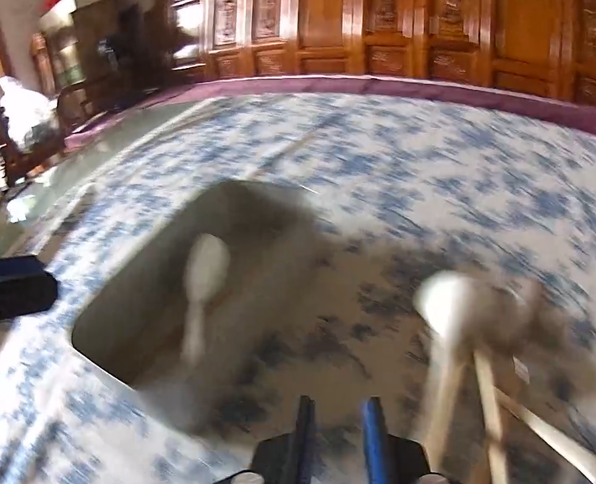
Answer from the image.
Nearer to camera: pixel 525,172, or pixel 41,285?

Pixel 41,285.

Nearer to camera: pixel 155,196, or pixel 500,261?

Pixel 500,261.

Nearer to camera: pixel 429,199, or pixel 107,464?

Pixel 107,464.

What distance separates pixel 446,426 from the camera?

18.4 centimeters.

Pixel 41,285 to pixel 107,464, how far?

14.3 centimeters.

